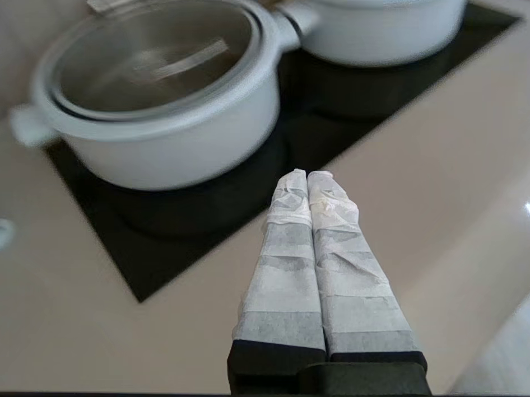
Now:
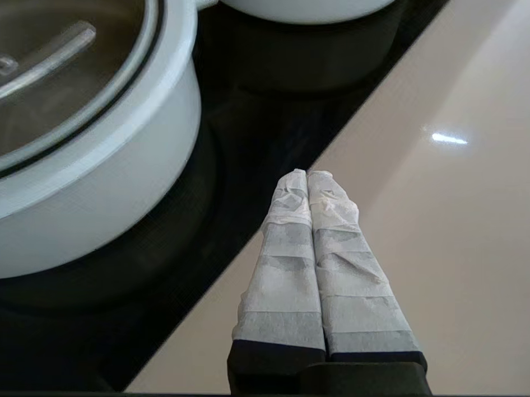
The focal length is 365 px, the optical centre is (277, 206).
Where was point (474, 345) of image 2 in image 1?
[444, 275]
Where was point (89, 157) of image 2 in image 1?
[212, 110]
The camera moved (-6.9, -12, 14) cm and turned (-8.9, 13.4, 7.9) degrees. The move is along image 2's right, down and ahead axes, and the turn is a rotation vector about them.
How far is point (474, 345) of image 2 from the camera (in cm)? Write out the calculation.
Same point in image 1: (444, 275)
Lens distortion: small
Without the rotation = (444, 275) rotated by (8.9, -13.4, -7.9) degrees = (351, 199)
Shift in y = 199 - 345 = -146 px
Pixels from centre = 199 - 206 = -7 px
Depth = (focal length * move down - pixels from centre * move ahead) / shift = (365 * (-12) - (-7) * 14) / (-146) = (-4380 - (-98)) / (-146) = -4282 / (-146) = 29.3 cm
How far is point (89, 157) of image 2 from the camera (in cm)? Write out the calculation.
Same point in image 1: (212, 110)
Lens distortion: small
Without the rotation = (212, 110) rotated by (8.9, -13.4, -7.9) degrees = (93, 53)
Shift in y = 53 - 157 = -104 px
Pixels from centre = 53 - 206 = -153 px
Depth = (focal length * move down - pixels from centre * move ahead) / shift = (365 * (-12) - (-153) * 14) / (-104) = (-4380 - (-2142)) / (-104) = -2238 / (-104) = 21.5 cm
